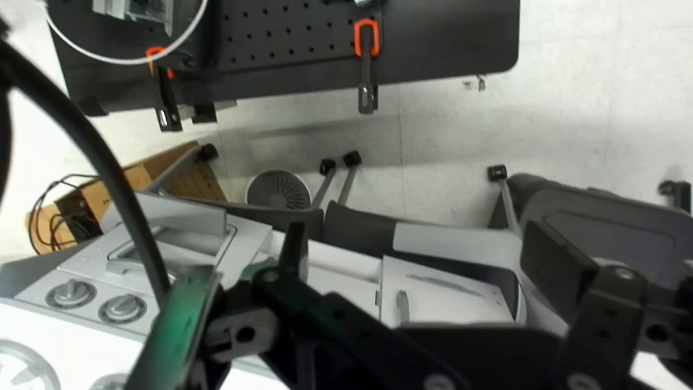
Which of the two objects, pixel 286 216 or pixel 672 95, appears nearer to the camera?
pixel 286 216

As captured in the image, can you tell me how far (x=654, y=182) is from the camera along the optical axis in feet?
4.18

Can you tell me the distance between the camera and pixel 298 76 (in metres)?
0.52

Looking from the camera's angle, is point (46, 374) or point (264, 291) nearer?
point (264, 291)

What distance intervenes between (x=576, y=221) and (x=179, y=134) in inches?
50.24

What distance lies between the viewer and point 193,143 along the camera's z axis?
1393mm

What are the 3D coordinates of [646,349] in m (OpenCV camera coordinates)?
(0.086, 0.044, 0.114)

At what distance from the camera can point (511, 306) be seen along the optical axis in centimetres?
80.4

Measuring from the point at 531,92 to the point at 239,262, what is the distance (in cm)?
100.6

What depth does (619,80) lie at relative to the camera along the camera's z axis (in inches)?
46.43

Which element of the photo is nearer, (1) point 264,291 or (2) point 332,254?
(1) point 264,291

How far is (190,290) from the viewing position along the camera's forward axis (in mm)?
103

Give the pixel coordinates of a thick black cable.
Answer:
(108, 157)

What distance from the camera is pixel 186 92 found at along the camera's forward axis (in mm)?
543

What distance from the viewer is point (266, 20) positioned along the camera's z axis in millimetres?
491

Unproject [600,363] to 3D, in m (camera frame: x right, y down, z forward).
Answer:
(0.047, 0.031, 0.073)

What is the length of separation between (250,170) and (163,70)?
91.6 cm

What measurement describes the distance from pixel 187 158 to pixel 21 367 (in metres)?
0.83
